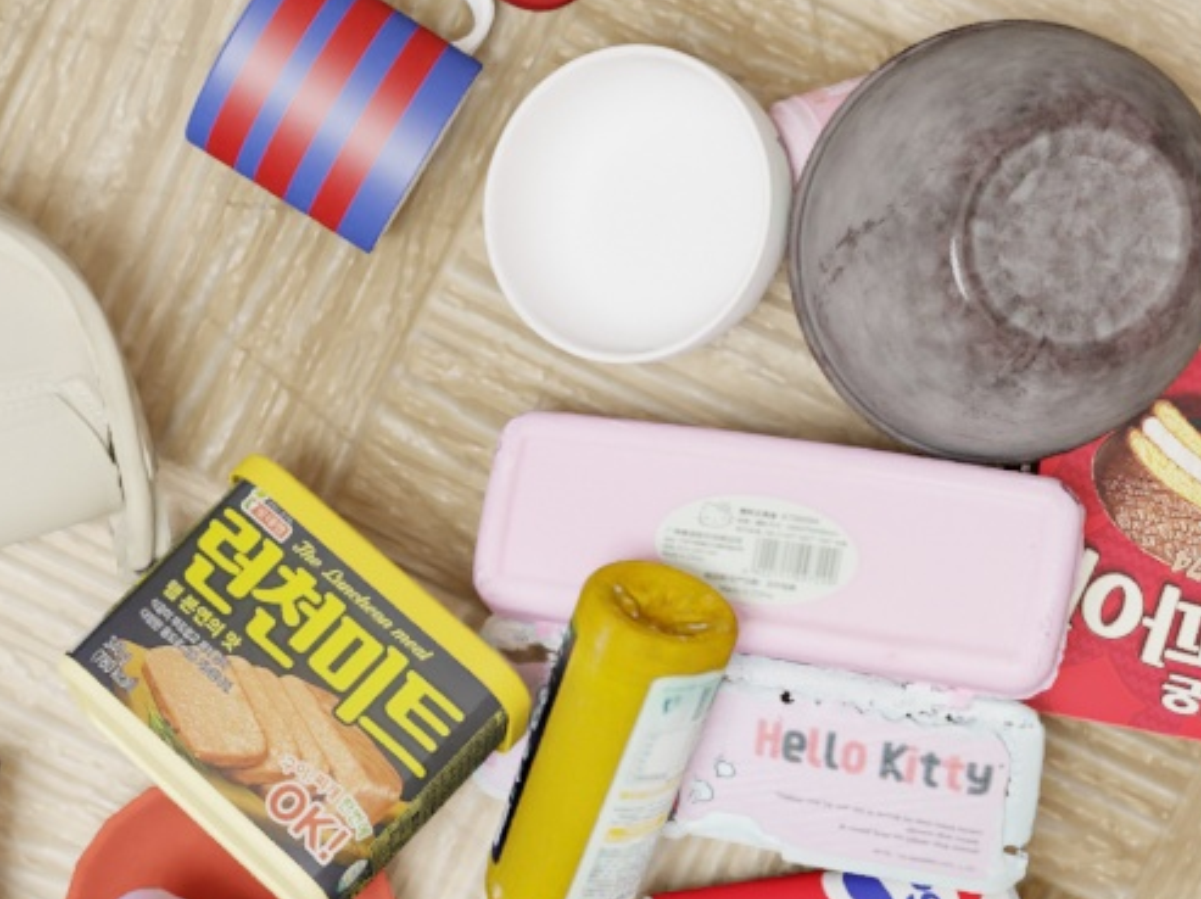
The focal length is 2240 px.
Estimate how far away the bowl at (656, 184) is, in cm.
77.1
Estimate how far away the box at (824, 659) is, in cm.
76.6
